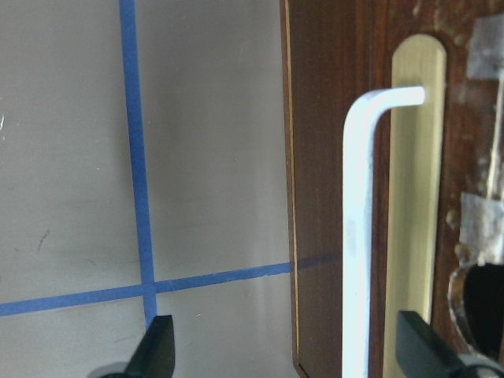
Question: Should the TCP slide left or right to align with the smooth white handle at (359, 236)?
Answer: right

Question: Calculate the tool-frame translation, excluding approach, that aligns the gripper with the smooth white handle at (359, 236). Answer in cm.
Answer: right: 3.4 cm and up: 3.7 cm

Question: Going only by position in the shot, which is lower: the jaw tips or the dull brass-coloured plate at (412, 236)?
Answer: the jaw tips

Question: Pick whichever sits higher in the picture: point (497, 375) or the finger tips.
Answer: the finger tips

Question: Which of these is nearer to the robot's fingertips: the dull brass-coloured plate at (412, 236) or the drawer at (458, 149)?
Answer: the dull brass-coloured plate

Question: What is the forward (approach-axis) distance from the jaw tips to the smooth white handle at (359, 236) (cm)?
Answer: around 0.6 cm

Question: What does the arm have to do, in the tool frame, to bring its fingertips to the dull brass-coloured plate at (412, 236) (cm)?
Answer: right: 6.2 cm, up: 3.4 cm and forward: 1.6 cm

